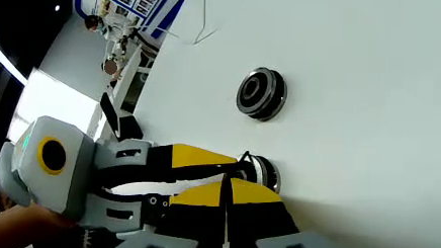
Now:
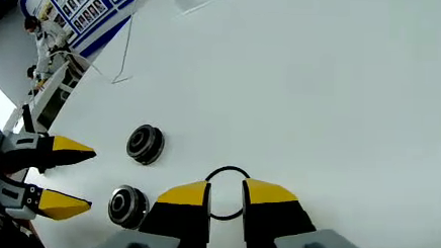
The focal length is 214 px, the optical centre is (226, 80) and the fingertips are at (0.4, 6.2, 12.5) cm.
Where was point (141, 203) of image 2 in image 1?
[270, 173]
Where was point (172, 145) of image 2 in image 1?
[296, 87]
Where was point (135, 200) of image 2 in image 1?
[262, 171]
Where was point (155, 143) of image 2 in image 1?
[277, 89]
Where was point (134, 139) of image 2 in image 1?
[246, 89]
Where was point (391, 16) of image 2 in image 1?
out of view
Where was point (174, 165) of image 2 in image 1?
[302, 114]
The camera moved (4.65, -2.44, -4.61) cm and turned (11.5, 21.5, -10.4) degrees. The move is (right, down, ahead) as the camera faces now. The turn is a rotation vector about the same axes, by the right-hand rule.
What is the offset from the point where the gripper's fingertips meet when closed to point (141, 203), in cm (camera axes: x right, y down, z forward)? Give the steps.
Same point in image 1: (270, 173)
Lens distortion: too large to triangulate
Estimated depth ≈ 15.6 cm
Right of the camera ≈ -7.5 cm
Down from the camera ≈ 10.8 cm
Offset = (right, down, depth) − fingertips = (-7.5, 10.8, 15.6) − (0.4, 6.2, 12.5) = (-7.9, 4.6, 3.1) cm
Between the fingers? no
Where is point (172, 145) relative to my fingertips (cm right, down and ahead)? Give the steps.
Same point in image 1: (296, 87)
Lens distortion: too large to triangulate
Estimated depth ≈ 20.7 cm
Right of the camera ≈ -5.5 cm
Down from the camera ≈ 6.6 cm
Offset = (right, down, depth) − fingertips = (-5.5, 6.6, 20.7) − (0.4, 6.2, 12.5) = (-5.9, 0.4, 8.2) cm
Between the fingers? no
